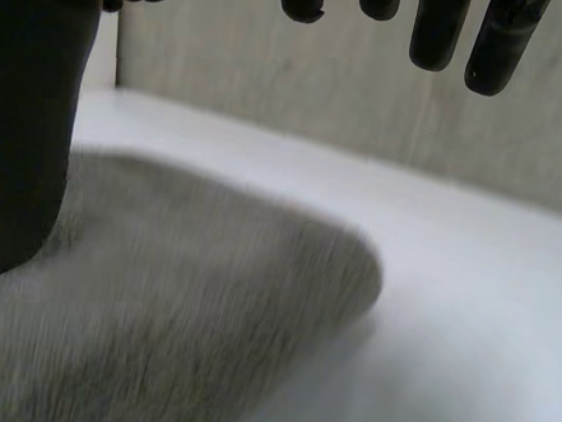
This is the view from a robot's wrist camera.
1. How far off is the spot at (315,157) from whoever took this picture? In inches, please. Reply in plain English.
About 26 inches from the camera.
2. the camera and the spot at (437,123) more than 30 inches apart? (Y/N)
N.
3. the spot at (108,55) or the spot at (324,84) nearer to camera
Reply in plain English.
The closer one is the spot at (324,84).
4. Where along the depth axis is the spot at (129,124), counting from the camera? In inches, please. Reply in plain English.
It's about 28 inches away.
5. What's the distance from my viewpoint to the spot at (528,87)? In inches, please. Reply in plain English.
Close to 22 inches.
